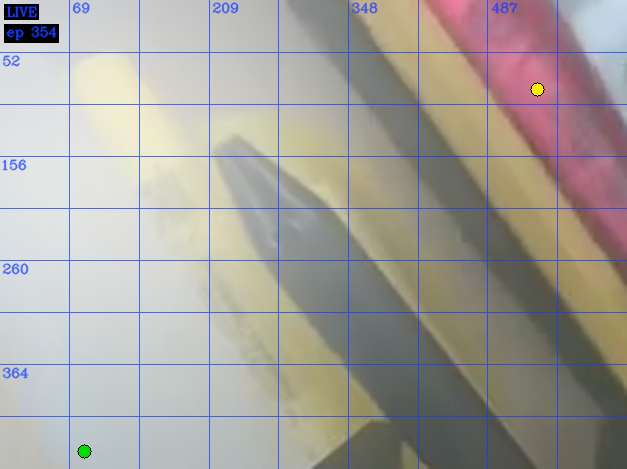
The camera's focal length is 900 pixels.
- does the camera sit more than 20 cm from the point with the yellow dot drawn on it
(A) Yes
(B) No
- (B) No
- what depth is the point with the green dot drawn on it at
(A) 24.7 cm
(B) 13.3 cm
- (B) 13.3 cm
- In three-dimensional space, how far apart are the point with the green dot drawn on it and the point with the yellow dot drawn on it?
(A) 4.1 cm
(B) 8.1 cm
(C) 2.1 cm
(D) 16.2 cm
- (B) 8.1 cm
